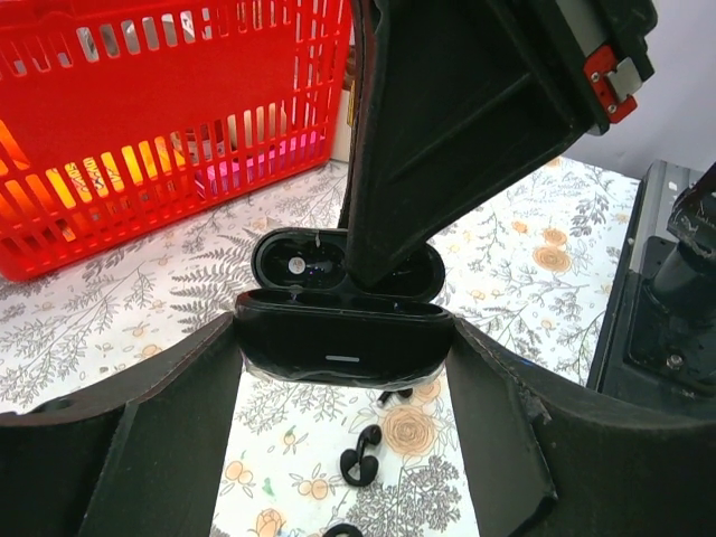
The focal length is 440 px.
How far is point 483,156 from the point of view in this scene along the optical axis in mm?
135

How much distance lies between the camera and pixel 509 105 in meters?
0.128

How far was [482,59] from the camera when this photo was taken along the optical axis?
12.1 cm

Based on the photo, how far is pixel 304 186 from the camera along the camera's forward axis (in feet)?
1.792

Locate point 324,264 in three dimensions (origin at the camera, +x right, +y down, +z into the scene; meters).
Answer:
(-0.008, -0.003, 0.152)

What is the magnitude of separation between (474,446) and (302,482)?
0.718ft

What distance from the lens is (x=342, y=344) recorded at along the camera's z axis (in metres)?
0.130

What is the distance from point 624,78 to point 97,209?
1.455 ft

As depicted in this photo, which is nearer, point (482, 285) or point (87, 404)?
point (87, 404)

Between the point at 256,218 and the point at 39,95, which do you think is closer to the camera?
the point at 39,95

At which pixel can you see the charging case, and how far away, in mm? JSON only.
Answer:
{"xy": [341, 349], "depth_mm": 130}

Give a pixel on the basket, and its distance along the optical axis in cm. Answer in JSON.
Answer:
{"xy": [167, 112], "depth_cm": 39.1}

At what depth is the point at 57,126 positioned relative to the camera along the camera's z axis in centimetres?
34.2

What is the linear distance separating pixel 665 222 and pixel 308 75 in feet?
1.470

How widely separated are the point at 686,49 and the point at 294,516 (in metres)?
0.658

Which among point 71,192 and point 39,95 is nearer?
point 39,95

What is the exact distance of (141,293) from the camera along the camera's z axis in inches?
16.26

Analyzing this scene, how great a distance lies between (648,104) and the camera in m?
0.575

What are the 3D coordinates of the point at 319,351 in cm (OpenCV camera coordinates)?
(-0.9, 2.3, 13.0)
